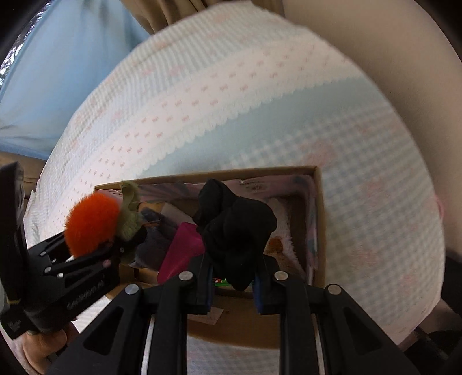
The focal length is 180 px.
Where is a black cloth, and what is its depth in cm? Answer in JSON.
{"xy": [234, 227], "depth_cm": 8.6}
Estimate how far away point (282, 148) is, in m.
0.227
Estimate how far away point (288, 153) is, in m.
0.224
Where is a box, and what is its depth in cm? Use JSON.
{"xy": [234, 322], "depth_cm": 13.9}
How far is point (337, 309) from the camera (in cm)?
5.1
